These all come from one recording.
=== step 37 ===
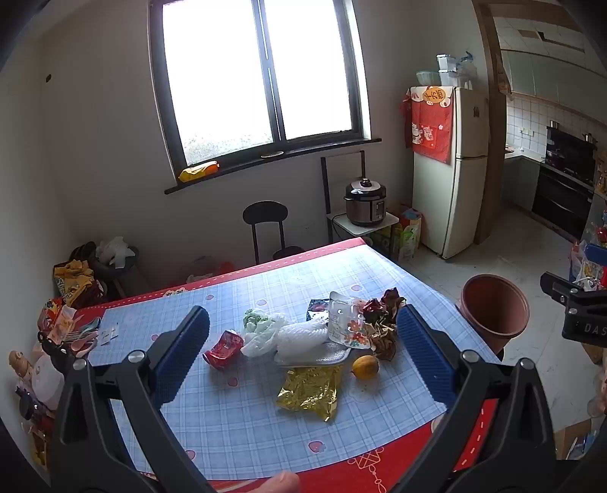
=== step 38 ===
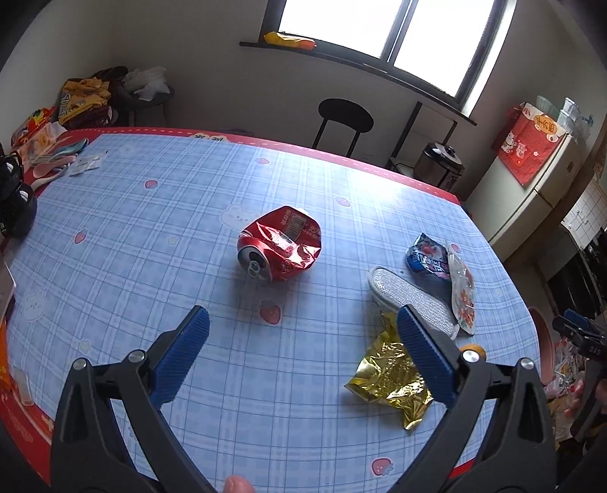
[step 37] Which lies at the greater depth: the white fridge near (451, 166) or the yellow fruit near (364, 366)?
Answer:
white fridge
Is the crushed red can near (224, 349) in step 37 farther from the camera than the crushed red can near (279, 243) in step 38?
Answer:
yes
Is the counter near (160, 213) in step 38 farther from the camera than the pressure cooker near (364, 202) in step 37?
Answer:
no
